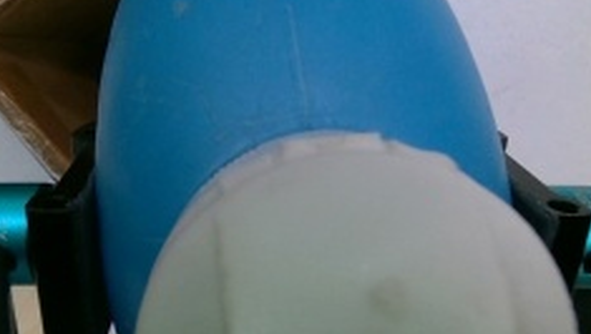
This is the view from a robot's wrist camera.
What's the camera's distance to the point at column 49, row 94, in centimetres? About 18.8 cm from the camera.
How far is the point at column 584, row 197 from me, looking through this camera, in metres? Around 0.097 m.
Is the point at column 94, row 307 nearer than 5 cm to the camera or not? no
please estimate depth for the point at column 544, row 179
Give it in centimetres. 34.3 cm.
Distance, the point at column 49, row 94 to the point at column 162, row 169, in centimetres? approx 13.6 cm
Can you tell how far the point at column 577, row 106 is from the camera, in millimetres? Roughly 338 mm.
